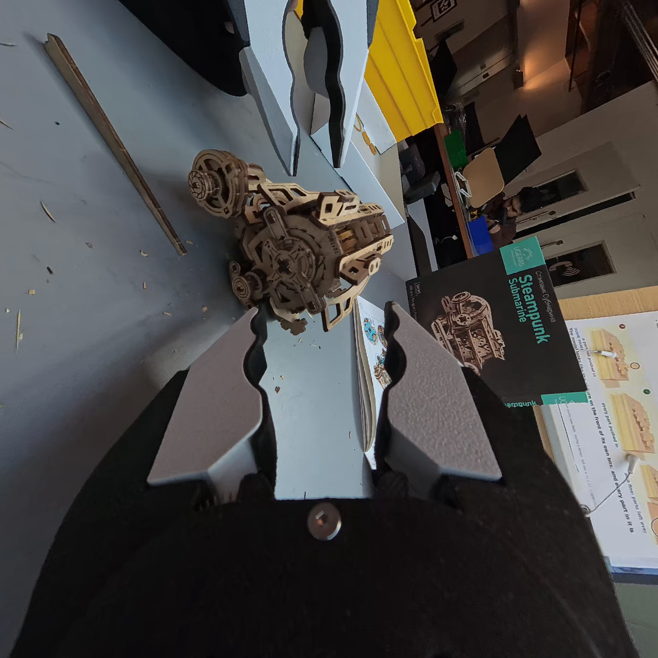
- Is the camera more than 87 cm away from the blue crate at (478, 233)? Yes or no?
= Yes
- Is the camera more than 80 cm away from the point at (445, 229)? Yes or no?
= Yes
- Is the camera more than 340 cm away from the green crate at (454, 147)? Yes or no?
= No
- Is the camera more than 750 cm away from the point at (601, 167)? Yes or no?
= No
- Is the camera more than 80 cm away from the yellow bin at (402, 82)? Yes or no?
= No
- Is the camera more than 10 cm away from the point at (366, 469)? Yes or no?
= Yes
